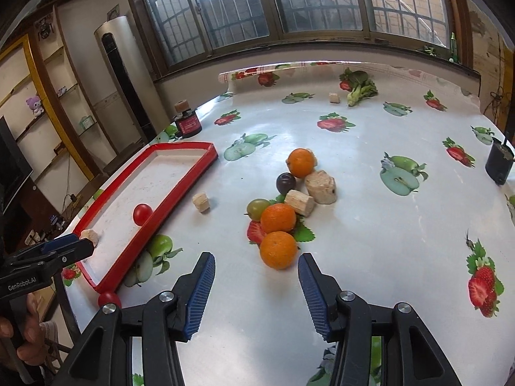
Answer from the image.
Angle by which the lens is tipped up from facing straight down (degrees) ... 48 deg
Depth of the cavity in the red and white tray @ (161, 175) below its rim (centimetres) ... 2.7 cm
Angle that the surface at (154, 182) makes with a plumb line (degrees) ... 90 deg
